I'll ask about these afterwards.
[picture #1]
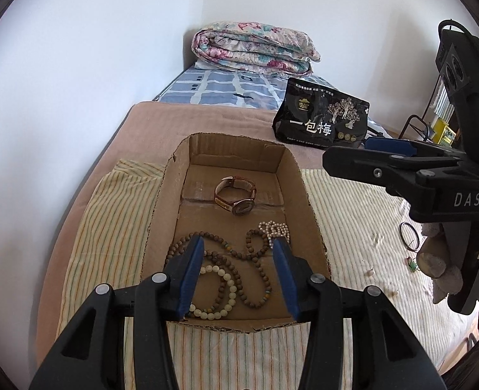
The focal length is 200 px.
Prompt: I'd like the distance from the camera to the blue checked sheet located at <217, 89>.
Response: 68.5 centimetres, roughly.

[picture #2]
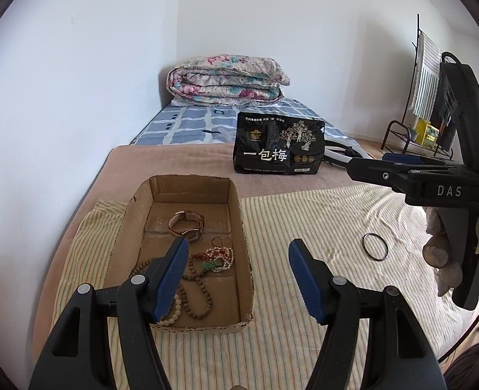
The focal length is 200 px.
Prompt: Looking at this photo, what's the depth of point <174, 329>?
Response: I'd estimate 15.5 centimetres.

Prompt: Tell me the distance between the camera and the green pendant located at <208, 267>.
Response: Approximately 26.9 centimetres.

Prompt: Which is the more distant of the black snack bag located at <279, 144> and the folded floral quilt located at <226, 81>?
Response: The folded floral quilt is further away.

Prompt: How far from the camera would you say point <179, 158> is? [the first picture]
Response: 26.7 centimetres or so.

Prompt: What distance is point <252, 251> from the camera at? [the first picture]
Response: It's 22.6 centimetres away.

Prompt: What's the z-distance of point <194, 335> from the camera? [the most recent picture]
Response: About 19.8 centimetres.

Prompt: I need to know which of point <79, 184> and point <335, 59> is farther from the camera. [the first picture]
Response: It's point <335, 59>.

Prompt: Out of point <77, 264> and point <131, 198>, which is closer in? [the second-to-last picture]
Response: Point <77, 264> sits closer.

